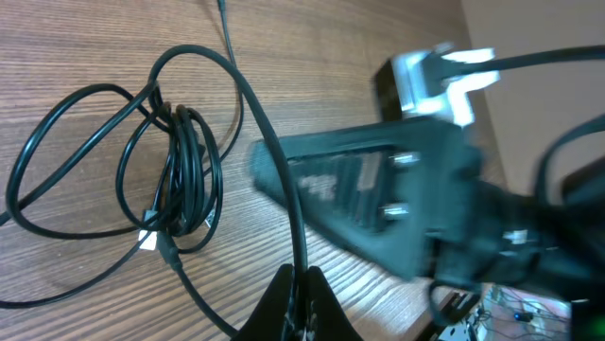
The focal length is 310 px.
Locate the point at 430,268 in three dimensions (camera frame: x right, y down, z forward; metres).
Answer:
(0.056, 0.043, 0.134)

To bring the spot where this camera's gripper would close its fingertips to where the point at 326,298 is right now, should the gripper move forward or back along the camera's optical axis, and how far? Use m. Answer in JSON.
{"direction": "back", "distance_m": 0.026}

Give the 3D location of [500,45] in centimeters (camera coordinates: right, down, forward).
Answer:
(47.4, -30.1, 72.9)

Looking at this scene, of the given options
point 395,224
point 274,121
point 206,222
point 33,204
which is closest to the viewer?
point 395,224

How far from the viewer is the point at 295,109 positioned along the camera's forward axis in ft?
1.15

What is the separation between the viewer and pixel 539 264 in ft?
0.52

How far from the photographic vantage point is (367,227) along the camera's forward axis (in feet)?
0.40

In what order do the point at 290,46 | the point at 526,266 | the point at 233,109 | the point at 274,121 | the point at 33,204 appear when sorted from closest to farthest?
the point at 526,266
the point at 33,204
the point at 233,109
the point at 274,121
the point at 290,46

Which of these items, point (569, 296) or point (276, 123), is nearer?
point (569, 296)

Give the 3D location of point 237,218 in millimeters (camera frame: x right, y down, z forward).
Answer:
(-61, 43, 284)

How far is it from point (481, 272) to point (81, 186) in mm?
256

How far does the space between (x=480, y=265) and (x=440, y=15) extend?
67.9cm

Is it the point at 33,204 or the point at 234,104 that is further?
the point at 234,104

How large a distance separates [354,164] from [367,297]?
0.30 metres

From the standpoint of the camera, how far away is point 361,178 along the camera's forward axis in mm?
128

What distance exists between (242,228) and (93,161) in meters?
0.13

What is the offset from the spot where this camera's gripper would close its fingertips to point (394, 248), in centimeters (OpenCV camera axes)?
(3.6, -0.4, 2.3)

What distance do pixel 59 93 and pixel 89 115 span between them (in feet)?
0.07

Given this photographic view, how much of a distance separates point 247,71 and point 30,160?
0.19m

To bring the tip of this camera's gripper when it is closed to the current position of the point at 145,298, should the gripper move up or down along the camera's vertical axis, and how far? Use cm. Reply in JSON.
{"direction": "down", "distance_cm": 6.0}

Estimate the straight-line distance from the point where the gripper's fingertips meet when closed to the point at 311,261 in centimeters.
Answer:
24.5

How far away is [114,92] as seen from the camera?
0.23m

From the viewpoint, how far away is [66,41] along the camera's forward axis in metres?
0.22

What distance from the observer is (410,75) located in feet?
0.57

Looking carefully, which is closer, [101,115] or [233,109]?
[101,115]

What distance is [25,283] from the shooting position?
0.19 m

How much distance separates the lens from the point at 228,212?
0.28 metres
